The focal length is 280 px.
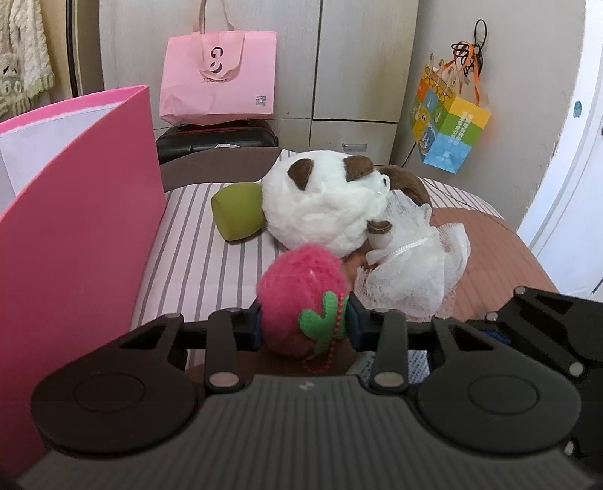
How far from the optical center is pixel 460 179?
2.207 ft

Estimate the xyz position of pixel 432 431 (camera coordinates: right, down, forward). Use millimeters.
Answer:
(26, 40, 42)

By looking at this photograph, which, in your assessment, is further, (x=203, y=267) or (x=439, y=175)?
(x=439, y=175)

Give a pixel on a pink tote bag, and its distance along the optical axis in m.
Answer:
(219, 75), 0.640 m

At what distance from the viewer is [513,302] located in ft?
0.415

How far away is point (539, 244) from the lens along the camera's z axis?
0.519m

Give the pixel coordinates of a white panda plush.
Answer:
(324,200)

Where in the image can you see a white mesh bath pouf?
[411, 271]

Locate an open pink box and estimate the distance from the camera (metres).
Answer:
[75,226], 0.090 metres

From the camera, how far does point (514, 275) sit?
0.208 meters

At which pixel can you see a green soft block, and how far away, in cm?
[239,211], 19.0 cm

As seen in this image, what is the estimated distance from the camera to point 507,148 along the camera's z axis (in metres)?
0.493

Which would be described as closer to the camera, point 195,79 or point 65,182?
point 65,182

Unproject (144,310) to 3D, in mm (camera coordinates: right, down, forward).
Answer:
(-101, 48, 151)

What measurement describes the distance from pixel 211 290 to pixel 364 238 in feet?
0.336

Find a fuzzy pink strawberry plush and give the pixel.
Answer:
[302,298]

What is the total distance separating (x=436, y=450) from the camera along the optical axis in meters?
0.036

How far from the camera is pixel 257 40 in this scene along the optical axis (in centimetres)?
62.6

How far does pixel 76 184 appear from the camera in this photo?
9.0 cm

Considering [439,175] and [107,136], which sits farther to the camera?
[439,175]

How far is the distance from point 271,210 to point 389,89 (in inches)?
36.68

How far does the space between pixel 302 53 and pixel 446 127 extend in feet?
1.632

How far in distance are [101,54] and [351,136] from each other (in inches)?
36.73
